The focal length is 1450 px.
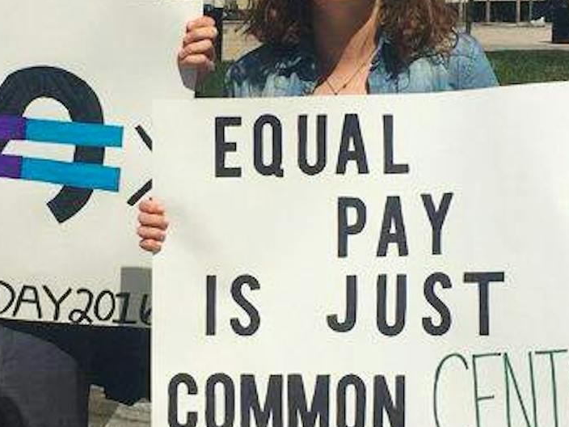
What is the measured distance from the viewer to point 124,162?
2929mm

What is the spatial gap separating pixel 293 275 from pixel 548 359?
0.49 metres

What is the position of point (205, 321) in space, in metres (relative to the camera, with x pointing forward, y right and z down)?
(2.77, -0.15, 0.21)

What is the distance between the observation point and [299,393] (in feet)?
8.97

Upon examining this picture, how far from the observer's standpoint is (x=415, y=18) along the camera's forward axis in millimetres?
2772

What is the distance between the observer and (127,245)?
2.93 metres

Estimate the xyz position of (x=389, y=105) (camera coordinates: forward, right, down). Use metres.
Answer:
(2.72, 0.19, -0.20)

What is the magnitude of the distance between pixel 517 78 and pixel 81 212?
39.1ft

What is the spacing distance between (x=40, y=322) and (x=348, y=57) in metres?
0.79

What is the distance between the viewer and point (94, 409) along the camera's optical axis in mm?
6047

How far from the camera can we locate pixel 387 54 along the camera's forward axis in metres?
2.80

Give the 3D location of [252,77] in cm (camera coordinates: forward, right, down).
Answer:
(286, -6, -27)

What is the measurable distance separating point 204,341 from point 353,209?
14.8 inches

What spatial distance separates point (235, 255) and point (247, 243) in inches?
1.3

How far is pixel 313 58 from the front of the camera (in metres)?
2.86

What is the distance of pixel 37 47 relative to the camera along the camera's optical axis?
2.88 metres

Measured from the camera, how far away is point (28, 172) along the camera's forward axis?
2893 mm

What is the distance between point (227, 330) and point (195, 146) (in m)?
0.35
